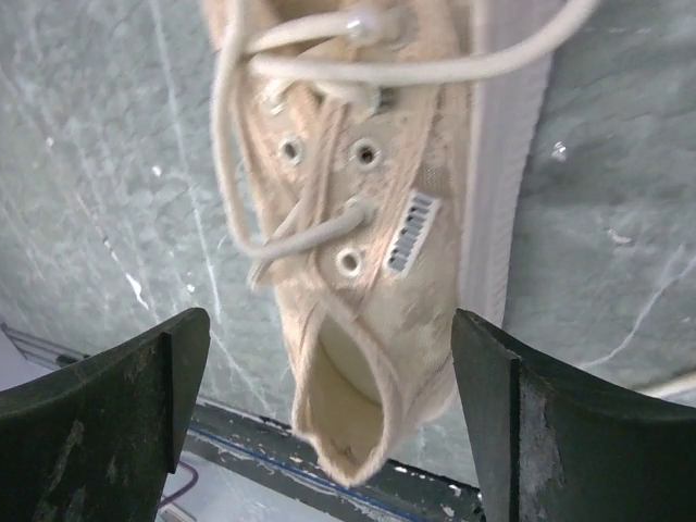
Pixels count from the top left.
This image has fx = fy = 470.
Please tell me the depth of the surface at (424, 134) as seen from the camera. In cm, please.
11.8 centimeters
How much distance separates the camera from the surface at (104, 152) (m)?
0.299 meters
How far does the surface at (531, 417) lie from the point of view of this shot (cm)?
8.4 centimeters
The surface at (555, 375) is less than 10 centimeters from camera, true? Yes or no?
yes
